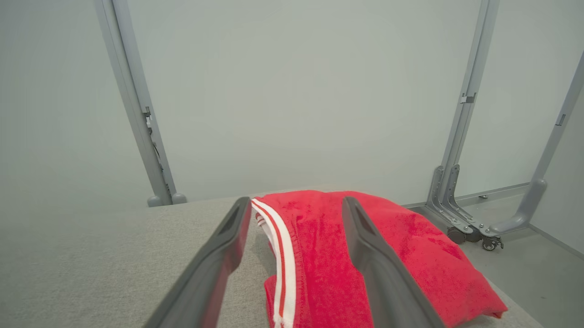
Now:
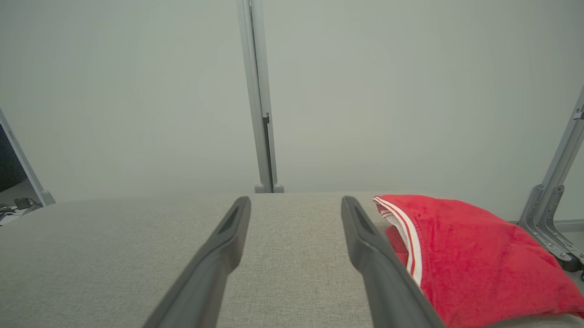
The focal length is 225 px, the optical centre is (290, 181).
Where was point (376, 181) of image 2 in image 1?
[291, 178]
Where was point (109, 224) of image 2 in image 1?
out of view
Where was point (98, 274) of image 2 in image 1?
out of view
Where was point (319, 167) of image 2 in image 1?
[225, 169]
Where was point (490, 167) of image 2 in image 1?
[394, 154]
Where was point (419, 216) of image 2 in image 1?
[298, 218]
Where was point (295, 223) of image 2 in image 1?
[153, 248]
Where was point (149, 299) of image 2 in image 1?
out of view
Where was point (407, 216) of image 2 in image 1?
[283, 221]
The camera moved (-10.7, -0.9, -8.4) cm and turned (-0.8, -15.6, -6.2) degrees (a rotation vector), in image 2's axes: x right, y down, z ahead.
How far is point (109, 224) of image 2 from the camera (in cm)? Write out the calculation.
In image 1: out of view, so can't triangulate
Depth by eye ≈ 43.5 cm
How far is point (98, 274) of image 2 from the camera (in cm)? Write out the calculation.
In image 1: out of view, so can't triangulate
Depth by eye ≈ 31.2 cm
